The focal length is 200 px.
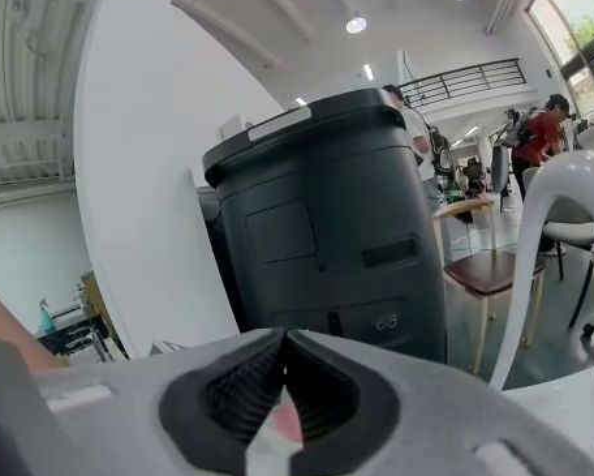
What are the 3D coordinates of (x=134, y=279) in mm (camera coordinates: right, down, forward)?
(-292, 77, 286)

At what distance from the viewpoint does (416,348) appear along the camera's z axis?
0.410 meters

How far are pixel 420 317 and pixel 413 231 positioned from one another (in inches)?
7.81

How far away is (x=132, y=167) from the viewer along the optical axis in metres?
0.300

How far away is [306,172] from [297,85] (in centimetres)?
581.9

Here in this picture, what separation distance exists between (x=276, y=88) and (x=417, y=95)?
3642 mm

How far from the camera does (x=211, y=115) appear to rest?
173.7 centimetres

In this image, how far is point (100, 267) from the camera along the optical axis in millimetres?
240

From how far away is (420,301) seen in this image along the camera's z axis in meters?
0.394

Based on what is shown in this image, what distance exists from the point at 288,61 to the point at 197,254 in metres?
5.800

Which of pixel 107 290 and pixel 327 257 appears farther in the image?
pixel 327 257

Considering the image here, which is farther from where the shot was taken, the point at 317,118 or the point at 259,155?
the point at 259,155

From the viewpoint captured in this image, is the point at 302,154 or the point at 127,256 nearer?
the point at 127,256

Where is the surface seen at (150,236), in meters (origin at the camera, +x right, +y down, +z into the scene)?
(-0.285, -0.002, 0.325)

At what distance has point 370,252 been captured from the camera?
39.6cm

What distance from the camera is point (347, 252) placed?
405mm

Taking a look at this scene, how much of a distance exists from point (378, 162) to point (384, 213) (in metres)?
0.102

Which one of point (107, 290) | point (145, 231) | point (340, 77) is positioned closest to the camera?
point (107, 290)

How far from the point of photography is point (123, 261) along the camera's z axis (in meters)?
0.272

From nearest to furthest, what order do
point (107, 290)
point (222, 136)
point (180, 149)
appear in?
point (107, 290)
point (180, 149)
point (222, 136)

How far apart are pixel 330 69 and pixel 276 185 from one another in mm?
5764

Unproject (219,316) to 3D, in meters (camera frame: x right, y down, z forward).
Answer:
(-0.187, 0.193, 0.440)

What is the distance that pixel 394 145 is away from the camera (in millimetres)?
369
